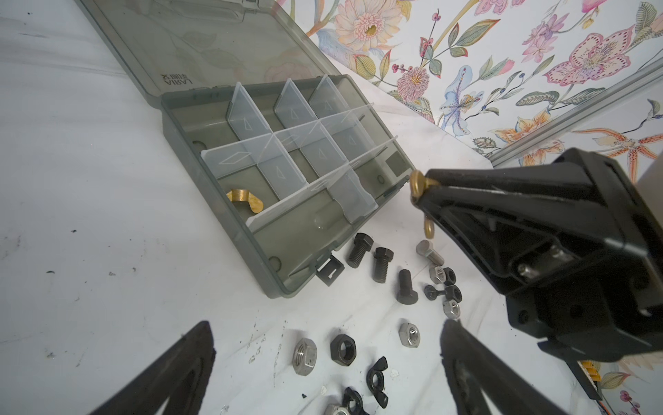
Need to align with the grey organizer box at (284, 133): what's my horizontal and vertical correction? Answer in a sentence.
Move 0.044 meters to the left and 0.036 meters up.
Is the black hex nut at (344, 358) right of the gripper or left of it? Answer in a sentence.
I'd say right.
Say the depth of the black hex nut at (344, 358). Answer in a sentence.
That's 0.228 meters.
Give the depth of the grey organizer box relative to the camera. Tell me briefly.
About 0.252 meters.
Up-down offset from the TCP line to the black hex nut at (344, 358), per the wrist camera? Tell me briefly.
Target offset 0.143 meters down.
